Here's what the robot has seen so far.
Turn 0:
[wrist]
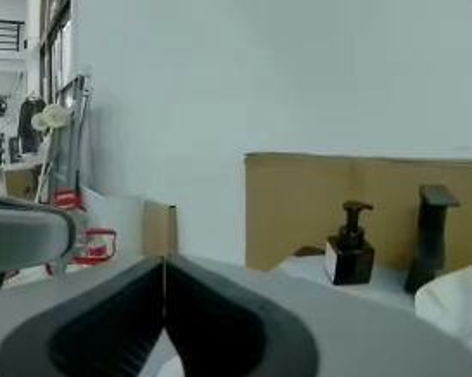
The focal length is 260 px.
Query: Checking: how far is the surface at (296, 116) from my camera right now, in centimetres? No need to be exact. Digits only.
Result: 62
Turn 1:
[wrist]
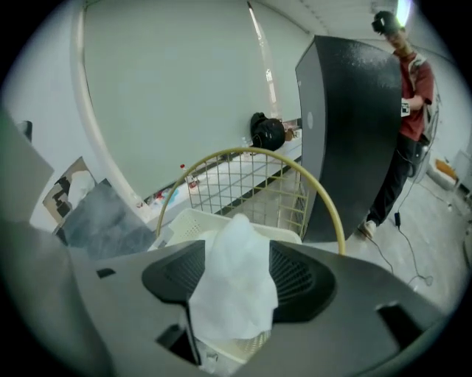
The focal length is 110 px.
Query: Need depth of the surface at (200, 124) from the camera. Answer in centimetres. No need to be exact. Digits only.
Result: 83
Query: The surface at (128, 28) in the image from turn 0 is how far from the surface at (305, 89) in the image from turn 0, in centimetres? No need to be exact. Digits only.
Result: 96
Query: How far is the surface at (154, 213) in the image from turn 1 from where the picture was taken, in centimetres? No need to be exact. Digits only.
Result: 73
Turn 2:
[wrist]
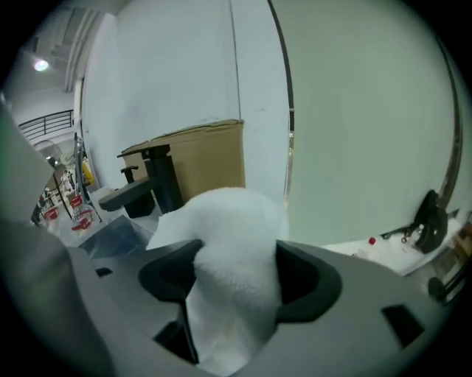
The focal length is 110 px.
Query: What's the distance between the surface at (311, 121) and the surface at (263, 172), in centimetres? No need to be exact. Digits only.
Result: 25
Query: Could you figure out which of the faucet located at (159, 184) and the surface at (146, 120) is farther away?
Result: surface at (146, 120)
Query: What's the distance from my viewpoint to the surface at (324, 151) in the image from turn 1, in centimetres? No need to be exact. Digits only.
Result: 32
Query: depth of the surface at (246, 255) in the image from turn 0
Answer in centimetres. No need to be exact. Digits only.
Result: 79
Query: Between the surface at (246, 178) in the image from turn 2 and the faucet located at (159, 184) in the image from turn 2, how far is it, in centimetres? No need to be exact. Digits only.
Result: 18
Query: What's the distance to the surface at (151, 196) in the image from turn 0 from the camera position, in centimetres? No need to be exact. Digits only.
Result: 112
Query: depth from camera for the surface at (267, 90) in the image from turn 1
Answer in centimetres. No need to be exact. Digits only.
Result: 109
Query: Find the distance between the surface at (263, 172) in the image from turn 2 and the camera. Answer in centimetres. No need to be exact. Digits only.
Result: 22
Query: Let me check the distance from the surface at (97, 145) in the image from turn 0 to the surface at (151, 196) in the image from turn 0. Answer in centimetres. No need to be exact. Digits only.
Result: 69
